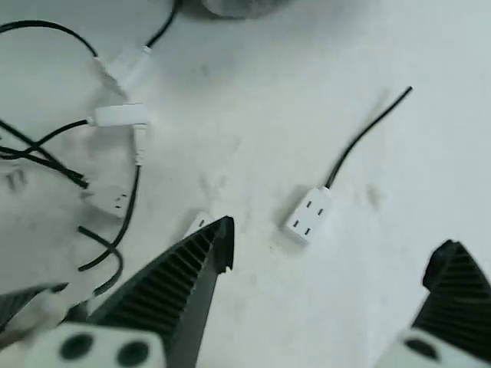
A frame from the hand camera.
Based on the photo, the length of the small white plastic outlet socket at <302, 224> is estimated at 2.1in.
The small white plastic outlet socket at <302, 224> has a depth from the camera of 12.2in.
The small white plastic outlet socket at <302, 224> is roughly 1.0in across.
